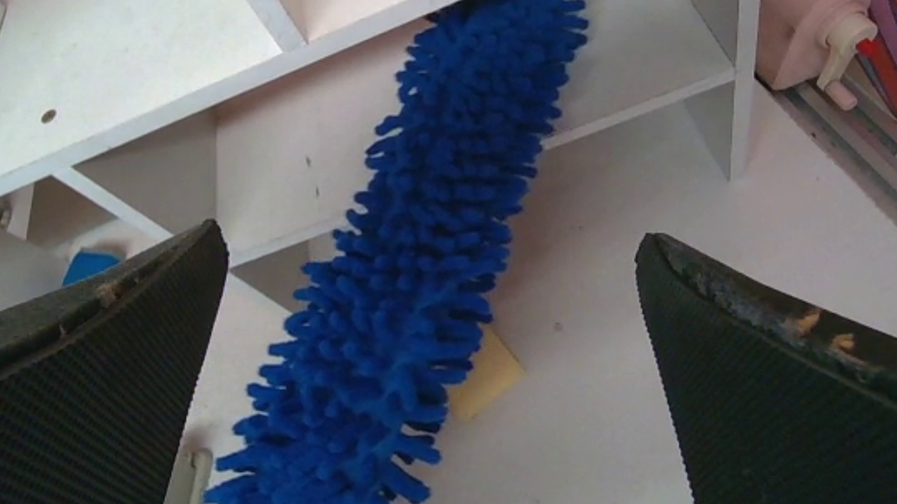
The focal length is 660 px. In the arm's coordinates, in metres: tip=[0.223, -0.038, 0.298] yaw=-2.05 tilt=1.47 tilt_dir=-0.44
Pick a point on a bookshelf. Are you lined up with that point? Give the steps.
Bookshelf: at (170, 75)
Where the gripper would land if it went straight down: (606, 461)
Offset right in the picture ≈ -0.141 m
Offset up in the picture ≈ 0.125 m
Picture right, in the arm's axes = (cos(yaw), sin(yaw)) = (cos(-2.05), sin(-2.05)) = (-0.461, -0.887)
Picture up, in the arm's axes = (-sin(yaw), cos(yaw)) = (0.887, -0.461)
Move = offset right × picture right + offset up × picture up = -0.141 × (-0.461, -0.887) + 0.125 × (0.887, -0.461) = (0.176, 0.067) m
New position = tip + move = (0.223, -0.038) + (0.176, 0.067) = (0.399, 0.029) m
Distance to move = √(0.176² + 0.067²) = 0.188 m
Lined up (within 0.02 m)? 0.188 ≥ 0.02, so no
